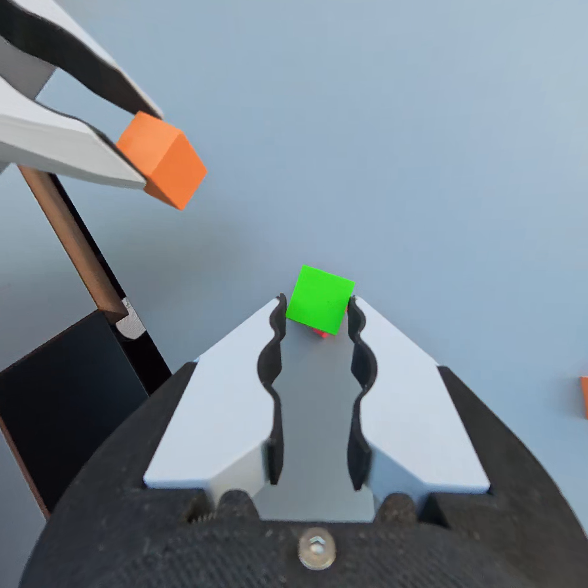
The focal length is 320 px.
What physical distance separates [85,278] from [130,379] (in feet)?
0.257

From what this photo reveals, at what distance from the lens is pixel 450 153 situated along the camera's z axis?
0.211 m

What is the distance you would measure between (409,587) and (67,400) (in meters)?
0.242

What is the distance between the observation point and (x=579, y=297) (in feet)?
0.594

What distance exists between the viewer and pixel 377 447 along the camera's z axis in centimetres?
6.5

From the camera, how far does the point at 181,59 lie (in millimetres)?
254

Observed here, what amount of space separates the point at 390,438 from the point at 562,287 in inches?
7.44

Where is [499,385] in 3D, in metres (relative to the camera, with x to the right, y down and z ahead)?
(0.126, 0.057, 0.178)

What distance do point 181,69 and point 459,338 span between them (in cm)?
26.5

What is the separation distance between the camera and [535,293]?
0.186m

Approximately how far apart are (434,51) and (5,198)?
1.029 ft

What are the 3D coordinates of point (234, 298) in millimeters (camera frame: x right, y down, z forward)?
(-37, 6, 214)

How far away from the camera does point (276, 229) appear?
0.219 meters

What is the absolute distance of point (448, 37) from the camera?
0.746 feet

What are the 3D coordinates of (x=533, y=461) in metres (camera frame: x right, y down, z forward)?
(0.051, 0.035, 0.059)

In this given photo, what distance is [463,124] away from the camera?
0.214 m

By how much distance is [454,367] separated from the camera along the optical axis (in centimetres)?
18.4

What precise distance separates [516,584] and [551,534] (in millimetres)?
15
